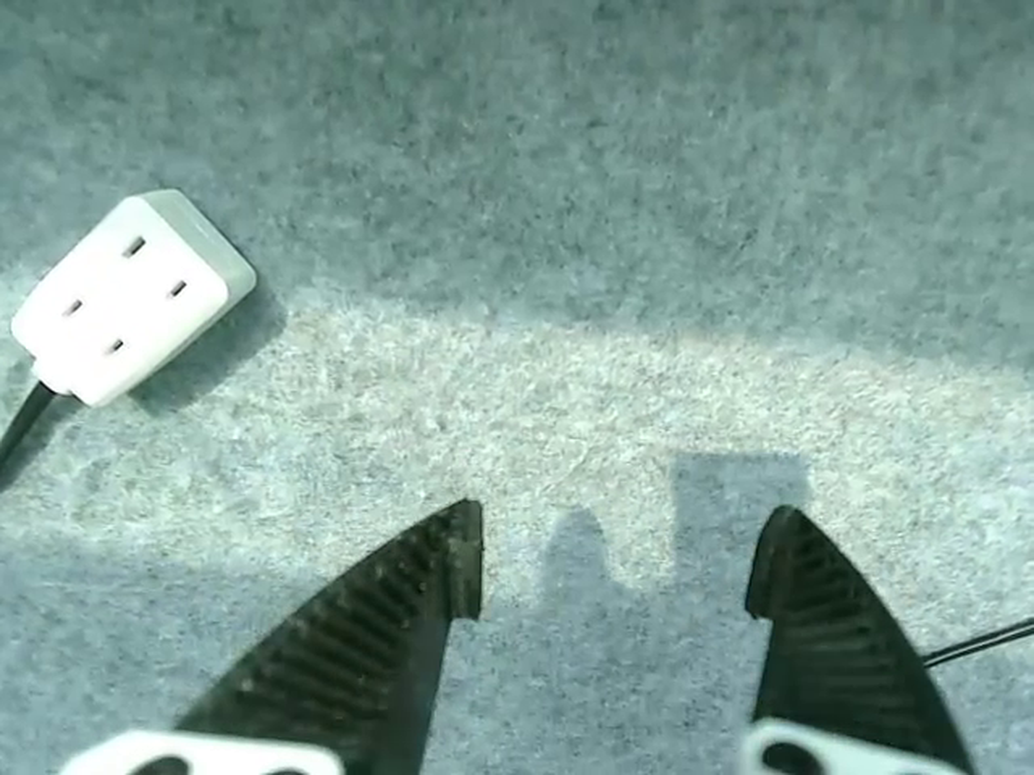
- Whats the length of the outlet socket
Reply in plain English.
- About 0.057 meters.
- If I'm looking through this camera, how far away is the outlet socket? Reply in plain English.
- 0.164 meters.
